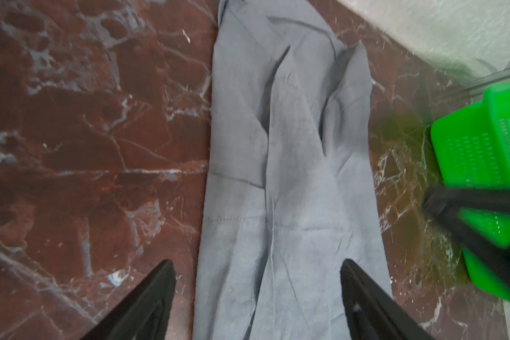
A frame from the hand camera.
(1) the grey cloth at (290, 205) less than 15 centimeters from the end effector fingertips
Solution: Yes.
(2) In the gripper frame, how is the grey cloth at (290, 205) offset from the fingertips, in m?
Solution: right 0.03, then down 0.04, then forward 0.09
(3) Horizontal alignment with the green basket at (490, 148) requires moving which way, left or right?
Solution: right
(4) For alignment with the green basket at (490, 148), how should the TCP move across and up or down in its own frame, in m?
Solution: right 0.37, then down 0.05
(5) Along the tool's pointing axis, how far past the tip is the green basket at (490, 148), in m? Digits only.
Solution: 0.23
